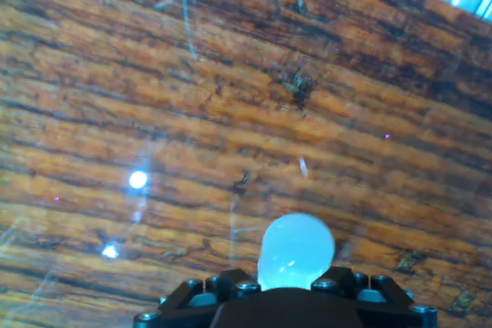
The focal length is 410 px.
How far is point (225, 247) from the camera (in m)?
0.309
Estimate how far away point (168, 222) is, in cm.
29.3
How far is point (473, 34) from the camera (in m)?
0.258
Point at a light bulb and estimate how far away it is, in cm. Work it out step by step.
Location: (296, 256)
Endpoints: (261, 251), (333, 251)
Apparent size = 333 - 261 = 72 px
Actual size ≈ 4.8 cm
Distance = focal length * actual size / apparent size = 410 * 4.8 / 72 = 27.3 cm
